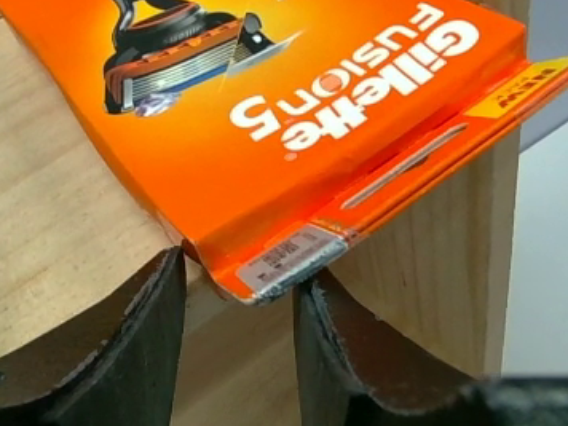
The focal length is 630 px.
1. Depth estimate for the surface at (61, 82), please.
About 18.5 centimetres
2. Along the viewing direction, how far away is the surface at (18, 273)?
About 17.0 centimetres
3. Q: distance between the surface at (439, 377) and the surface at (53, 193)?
About 14.4 centimetres
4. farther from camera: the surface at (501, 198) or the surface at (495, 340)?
The surface at (495, 340)
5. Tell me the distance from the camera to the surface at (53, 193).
About 18.8 centimetres
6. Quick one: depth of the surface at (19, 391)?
About 6.8 centimetres
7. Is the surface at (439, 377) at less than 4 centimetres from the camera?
No
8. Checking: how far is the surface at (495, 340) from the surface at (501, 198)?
About 10.7 centimetres
